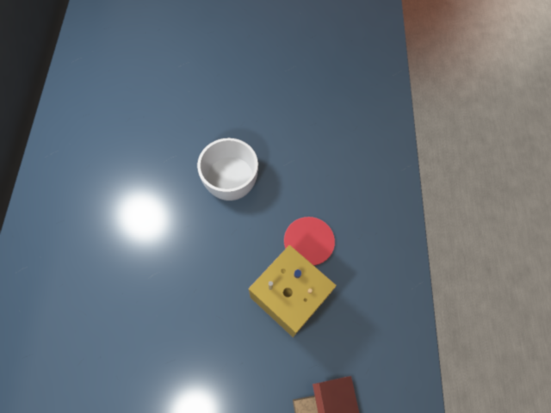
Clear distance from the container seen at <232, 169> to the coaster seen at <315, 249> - 0.093 m
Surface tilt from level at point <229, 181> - 0°
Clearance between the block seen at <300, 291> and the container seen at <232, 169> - 0.128 m
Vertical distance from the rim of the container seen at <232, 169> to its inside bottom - 0.050 m
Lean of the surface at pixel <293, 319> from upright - 90°
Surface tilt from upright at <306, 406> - 90°
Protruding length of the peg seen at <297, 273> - 0.012 m
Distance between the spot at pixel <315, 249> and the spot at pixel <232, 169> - 0.208 m
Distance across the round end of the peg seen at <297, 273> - 0.011 m
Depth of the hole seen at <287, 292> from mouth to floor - 0.015 m
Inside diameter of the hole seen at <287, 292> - 0.014 m
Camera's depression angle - 68°
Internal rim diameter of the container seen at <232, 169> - 0.093 m
